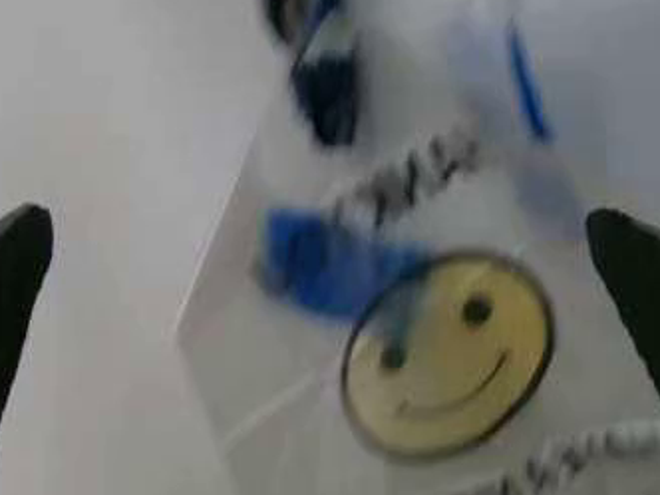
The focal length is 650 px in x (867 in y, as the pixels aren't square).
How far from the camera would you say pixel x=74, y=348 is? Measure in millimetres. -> The depth is 575mm.
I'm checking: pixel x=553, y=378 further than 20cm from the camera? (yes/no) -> yes
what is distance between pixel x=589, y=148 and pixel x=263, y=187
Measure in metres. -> It's about 0.206m.
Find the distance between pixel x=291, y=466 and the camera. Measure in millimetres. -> 494mm, roughly.
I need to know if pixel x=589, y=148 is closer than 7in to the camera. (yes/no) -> no
